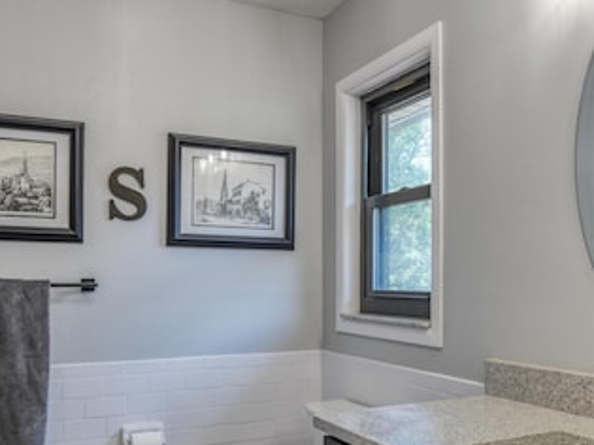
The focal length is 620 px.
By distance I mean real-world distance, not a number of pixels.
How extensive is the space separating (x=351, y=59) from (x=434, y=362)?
1.33 meters

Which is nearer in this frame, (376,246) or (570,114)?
(570,114)

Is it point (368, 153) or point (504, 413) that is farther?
point (368, 153)

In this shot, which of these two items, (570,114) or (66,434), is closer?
(570,114)

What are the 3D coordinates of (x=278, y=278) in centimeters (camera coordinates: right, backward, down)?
(-8, -271, 25)

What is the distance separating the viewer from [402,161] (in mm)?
2487

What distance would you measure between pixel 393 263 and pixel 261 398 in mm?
822

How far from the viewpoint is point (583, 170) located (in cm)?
152

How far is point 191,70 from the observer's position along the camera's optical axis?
2.63 meters

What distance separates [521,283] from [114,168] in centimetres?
159

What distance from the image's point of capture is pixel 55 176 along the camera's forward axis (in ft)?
7.78

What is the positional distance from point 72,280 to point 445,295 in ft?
4.55

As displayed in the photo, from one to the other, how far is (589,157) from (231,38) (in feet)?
5.51

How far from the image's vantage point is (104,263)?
2.42 metres

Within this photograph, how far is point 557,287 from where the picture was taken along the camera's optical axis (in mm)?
1573

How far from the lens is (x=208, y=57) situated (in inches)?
105

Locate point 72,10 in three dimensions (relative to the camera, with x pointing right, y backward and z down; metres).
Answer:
(-0.85, -2.46, -0.79)

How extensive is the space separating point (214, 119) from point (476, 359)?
4.84 feet

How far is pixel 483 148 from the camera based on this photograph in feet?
6.10

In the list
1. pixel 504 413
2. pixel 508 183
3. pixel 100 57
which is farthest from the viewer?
pixel 100 57

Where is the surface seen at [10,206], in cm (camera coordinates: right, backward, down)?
(-104, -231, -5)

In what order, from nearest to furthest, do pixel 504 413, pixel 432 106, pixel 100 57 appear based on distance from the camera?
1. pixel 504 413
2. pixel 432 106
3. pixel 100 57

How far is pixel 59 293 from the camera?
2.34m
